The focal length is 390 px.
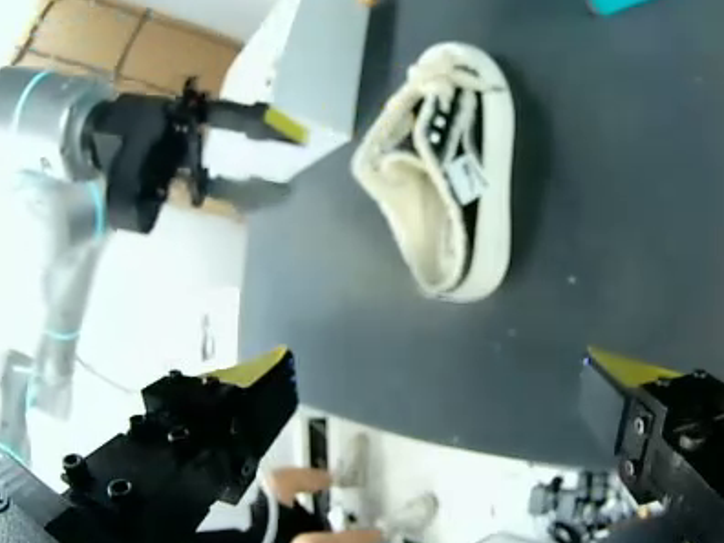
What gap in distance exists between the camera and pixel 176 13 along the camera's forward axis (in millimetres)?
1468

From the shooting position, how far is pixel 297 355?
1.945 feet

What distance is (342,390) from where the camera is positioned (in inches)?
19.03

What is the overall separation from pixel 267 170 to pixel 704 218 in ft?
2.13

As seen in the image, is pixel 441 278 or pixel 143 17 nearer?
pixel 441 278

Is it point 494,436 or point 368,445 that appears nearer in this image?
point 494,436

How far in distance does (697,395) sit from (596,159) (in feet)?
0.81

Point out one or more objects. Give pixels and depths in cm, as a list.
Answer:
- shoe [439,163]: 27.8 cm

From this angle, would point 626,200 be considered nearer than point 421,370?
Yes

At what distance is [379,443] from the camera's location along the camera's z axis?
147.9 centimetres

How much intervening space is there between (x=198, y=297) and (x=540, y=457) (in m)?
1.52

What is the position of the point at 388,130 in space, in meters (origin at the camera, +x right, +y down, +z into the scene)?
(0.021, -0.126, 0.332)

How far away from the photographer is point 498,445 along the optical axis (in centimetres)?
29.4

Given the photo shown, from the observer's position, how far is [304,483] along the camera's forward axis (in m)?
1.47

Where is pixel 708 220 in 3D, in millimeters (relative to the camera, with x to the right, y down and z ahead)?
(221, -26, 175)

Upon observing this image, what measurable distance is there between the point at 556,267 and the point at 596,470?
0.17 m

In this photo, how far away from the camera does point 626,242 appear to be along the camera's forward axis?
0.23m

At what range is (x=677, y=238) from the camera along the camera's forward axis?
0.19m
